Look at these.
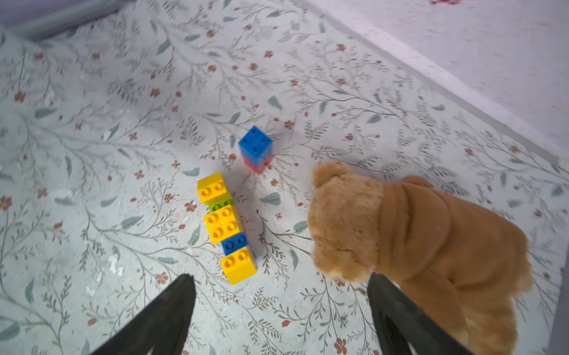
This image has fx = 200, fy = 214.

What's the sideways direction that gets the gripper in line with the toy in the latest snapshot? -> right
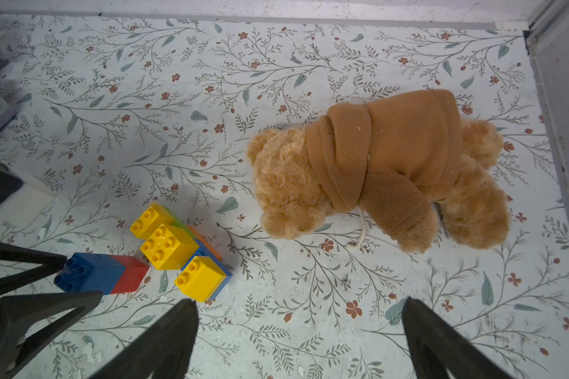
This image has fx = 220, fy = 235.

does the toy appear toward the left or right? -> left
